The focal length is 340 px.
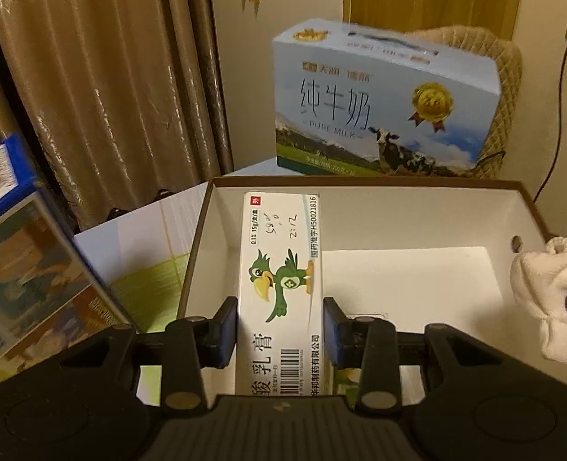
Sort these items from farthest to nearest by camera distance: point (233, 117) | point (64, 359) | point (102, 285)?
point (233, 117), point (102, 285), point (64, 359)

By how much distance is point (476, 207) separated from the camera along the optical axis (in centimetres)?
33.2

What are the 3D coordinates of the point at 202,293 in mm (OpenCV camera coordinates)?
(-69, 54, 279)

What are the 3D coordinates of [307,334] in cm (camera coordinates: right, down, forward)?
(1.0, 4.4, 13.9)

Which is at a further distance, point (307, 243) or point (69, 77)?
point (69, 77)

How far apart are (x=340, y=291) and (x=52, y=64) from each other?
113.4 centimetres

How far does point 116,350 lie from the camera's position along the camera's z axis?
0.078 meters

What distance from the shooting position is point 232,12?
78.4 cm

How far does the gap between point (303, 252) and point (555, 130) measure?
79.0 cm

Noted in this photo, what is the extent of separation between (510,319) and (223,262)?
0.340m

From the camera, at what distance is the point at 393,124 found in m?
0.363

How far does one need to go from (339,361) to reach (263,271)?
58 millimetres

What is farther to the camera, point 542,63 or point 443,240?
point 542,63

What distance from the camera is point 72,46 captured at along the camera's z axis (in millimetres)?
803

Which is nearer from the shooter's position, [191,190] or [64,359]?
[64,359]

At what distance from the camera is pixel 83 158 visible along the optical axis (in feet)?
3.616

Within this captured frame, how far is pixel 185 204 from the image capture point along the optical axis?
45.6 centimetres

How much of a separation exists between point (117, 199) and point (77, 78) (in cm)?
57.1

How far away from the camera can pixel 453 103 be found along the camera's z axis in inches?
12.13

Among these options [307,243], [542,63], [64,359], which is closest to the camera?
[64,359]

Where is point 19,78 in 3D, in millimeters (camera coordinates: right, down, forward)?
(-854, -488, 751)

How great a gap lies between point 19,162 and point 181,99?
1.078m
